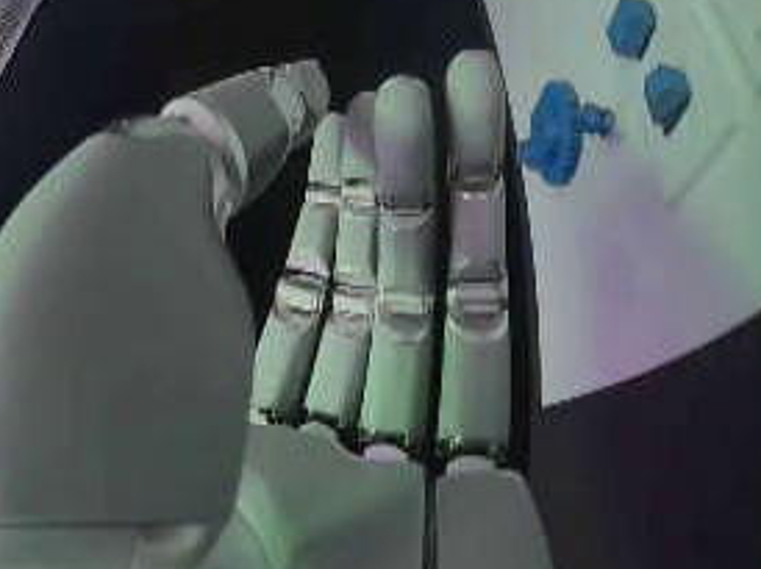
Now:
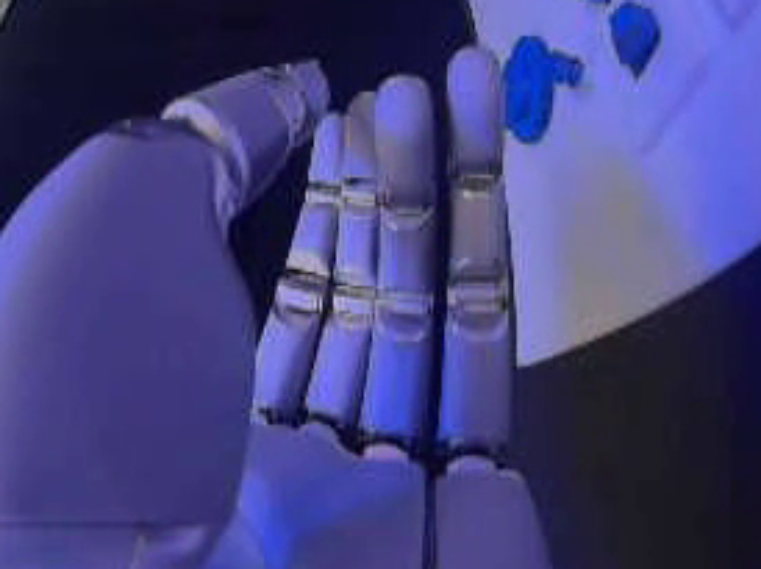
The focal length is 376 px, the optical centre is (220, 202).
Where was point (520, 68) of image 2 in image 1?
[549, 113]
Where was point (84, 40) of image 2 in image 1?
[105, 61]
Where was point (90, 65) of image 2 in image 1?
[110, 86]
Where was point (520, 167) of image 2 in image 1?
[547, 211]
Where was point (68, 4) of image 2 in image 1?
[88, 24]
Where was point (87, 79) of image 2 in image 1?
[107, 100]
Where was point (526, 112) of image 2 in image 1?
[554, 157]
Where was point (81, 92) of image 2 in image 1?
[101, 114]
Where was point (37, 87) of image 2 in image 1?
[56, 106]
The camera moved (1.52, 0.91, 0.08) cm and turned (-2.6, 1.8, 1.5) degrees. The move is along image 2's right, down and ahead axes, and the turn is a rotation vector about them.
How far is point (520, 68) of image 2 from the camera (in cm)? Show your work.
Same point in image 1: (549, 113)
Lens distortion: too large to triangulate
Estimated depth ~ 19.9 cm
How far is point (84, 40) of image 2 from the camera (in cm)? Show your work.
Same point in image 1: (105, 61)
Lens distortion: too large to triangulate
Estimated depth ~ 101.5 cm
